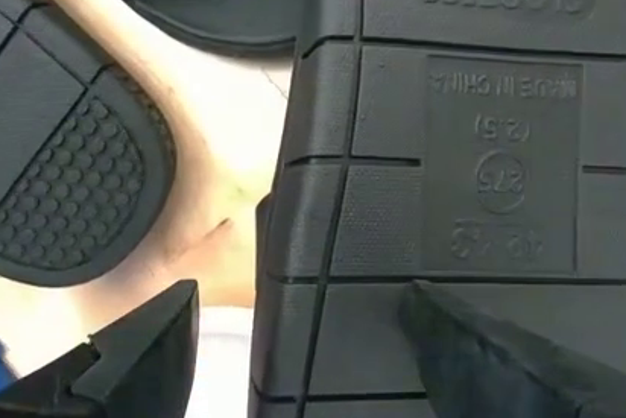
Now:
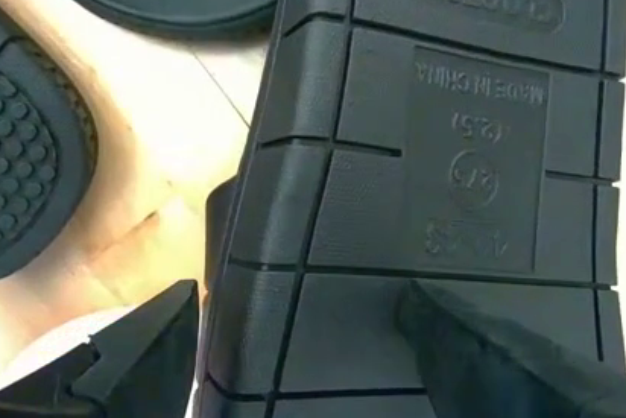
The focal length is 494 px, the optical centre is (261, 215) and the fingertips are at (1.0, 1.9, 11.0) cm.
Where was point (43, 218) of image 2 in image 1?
[129, 225]
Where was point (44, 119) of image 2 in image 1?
[132, 137]
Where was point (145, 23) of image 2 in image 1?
[216, 45]
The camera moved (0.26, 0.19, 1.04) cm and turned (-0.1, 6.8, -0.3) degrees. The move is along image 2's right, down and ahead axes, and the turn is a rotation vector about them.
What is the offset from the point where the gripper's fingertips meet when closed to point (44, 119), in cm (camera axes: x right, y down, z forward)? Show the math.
Match in image 1: (132, 137)
Lens distortion: small
Without the rotation = (132, 137) rotated by (0.1, -6.8, 0.3) degrees = (67, 132)
Disparity in x = 67 - 44 = 23 px
Pixels from centre = 67 - 261 = -194 px
Depth = (focal length * move right - pixels from centre * move ahead) / disparity = (494 * 0.26 - (-194) * 1.04) / 23 = (128.44 - (-201.76)) / 23 = 330.2 / 23 = 14.4 cm
Right of the camera = (x - centre x) * depth / focal length = (44 - 261) * 14.4 / 494 = -6.3 cm
Down from the camera = (y - centre y) * depth / focal length = (119 - 215) * 14.4 / 494 = -2.8 cm
From the fingertips = (right, down, depth) - fingertips = (-6.3, -2.8, 14.4) - (1.0, 1.9, 11.0) = (-7.3, -4.7, 3.4) cm
Between the fingers? no
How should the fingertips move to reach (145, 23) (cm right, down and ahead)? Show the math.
Match in image 1: (216, 45)
Lens distortion: small
Without the rotation = (216, 45) rotated by (0.1, -6.8, 0.3) degrees = (157, 41)
Disparity in y = 41 - 23 = 18 px
Pixels from centre = 41 - 215 = -174 px
Depth = (focal length * move down - pixels from centre * move ahead) / disparity = (494 * 0.19 - (-174) * 1.04) / 18 = (93.86 - (-180.96)) / 18 = 274.82 / 18 = 15.3 cm
Right of the camera = (x - centre x) * depth / focal length = (145 - 261) * 15.3 / 494 = -3.6 cm
Down from the camera = (y - centre y) * depth / focal length = (23 - 215) * 15.3 / 494 = -5.9 cm
From the fingertips = (right, down, depth) - fingertips = (-3.6, -5.9, 15.3) - (1.0, 1.9, 11.0) = (-4.6, -7.8, 4.3) cm
Between the fingers? no
